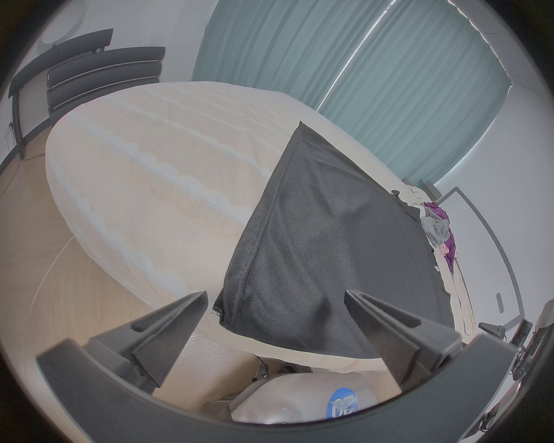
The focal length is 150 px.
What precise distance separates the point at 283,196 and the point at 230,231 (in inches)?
2.86

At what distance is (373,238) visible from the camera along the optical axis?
20.4cm

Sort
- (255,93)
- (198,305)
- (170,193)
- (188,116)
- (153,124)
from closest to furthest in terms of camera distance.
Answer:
(198,305) < (170,193) < (153,124) < (188,116) < (255,93)

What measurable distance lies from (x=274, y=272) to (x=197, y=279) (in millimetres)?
56

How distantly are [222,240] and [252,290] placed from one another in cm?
4.4

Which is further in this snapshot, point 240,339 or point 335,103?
point 335,103

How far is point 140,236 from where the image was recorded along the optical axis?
88 mm

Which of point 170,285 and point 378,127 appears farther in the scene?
point 378,127

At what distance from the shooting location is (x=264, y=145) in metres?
0.223

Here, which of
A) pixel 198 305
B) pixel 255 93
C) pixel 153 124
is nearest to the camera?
pixel 198 305

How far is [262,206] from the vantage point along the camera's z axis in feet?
0.467

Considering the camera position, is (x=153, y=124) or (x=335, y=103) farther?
(x=335, y=103)

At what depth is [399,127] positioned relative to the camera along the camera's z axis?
1.102 m

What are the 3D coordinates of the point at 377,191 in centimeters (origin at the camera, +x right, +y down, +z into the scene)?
(28.3, -8.6, 36.6)

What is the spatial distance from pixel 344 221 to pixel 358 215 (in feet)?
0.171

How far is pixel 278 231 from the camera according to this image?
0.431ft

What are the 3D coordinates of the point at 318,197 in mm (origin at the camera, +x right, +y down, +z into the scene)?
(54, -31, 190)

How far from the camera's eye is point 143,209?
0.094 meters

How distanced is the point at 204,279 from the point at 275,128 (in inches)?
12.73

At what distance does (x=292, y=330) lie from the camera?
0.298 feet

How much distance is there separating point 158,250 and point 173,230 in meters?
0.018

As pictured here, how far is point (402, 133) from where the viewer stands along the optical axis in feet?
3.685

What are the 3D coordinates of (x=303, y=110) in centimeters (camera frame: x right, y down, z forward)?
(14.8, -61.4, 70.4)
